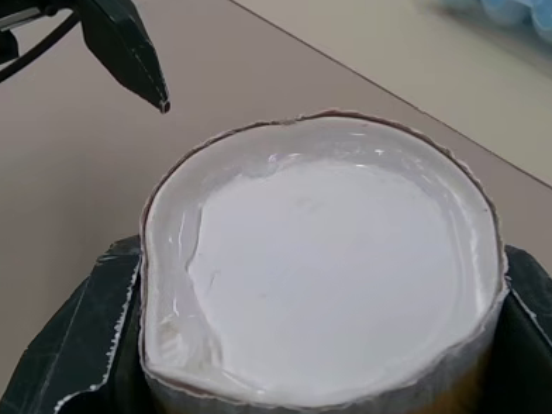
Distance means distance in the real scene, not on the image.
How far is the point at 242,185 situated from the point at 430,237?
2.8 cm

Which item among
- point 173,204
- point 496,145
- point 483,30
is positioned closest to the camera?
point 173,204

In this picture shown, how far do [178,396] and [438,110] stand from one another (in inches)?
13.67

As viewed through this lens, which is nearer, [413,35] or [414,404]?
[414,404]

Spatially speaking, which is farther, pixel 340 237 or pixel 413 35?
pixel 413 35

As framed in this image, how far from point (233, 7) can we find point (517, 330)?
48.8cm

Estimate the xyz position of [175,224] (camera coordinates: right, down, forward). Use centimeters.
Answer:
(-1.4, 0.3, 8.0)

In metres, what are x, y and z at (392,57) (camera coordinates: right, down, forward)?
(0.088, -0.114, 0.428)

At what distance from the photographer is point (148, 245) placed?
0.252 ft

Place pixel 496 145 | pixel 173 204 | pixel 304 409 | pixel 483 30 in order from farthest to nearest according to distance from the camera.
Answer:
pixel 483 30 → pixel 496 145 → pixel 173 204 → pixel 304 409

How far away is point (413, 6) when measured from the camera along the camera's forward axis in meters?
0.482

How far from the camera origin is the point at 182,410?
6.3cm

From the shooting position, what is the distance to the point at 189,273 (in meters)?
0.074

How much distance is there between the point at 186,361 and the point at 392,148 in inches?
1.78

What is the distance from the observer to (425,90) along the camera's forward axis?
0.394m

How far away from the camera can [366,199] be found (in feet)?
0.265

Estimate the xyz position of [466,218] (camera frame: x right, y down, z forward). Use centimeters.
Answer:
(2.6, 0.2, 7.6)

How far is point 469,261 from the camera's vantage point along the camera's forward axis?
0.234 ft

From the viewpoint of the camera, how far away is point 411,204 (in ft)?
0.260

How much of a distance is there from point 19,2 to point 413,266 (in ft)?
0.611

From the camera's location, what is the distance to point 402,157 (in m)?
0.085

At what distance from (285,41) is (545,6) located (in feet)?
0.629
